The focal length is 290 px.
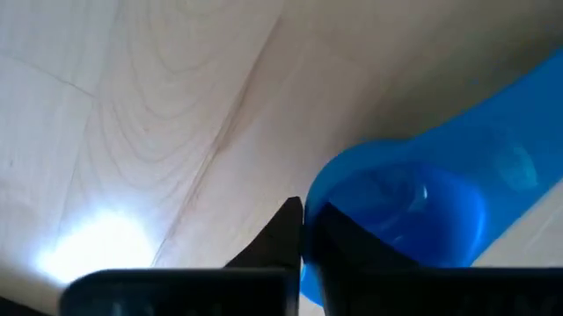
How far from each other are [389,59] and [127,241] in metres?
0.14

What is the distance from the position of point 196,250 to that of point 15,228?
0.304 feet

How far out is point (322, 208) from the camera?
0.297 ft

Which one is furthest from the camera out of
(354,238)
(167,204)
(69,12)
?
(167,204)

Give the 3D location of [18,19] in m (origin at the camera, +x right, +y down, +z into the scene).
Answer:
(-0.093, -0.049, 0.099)

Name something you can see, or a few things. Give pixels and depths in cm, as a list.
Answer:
- handle (528,115): 8.1 cm

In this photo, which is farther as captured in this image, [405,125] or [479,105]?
[405,125]

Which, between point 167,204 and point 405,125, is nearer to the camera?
point 405,125

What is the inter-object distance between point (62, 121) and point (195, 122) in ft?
0.18

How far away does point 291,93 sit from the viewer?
0.10 m

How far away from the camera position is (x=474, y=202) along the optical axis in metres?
0.09

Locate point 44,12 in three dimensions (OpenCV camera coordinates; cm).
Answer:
(-8.3, -5.1, 9.7)

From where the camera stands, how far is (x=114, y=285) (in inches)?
1.37

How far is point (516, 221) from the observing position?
11.9 centimetres

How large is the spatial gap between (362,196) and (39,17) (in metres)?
0.13

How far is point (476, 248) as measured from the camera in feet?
0.32

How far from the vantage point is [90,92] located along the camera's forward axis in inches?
4.28

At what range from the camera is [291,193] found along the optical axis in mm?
122
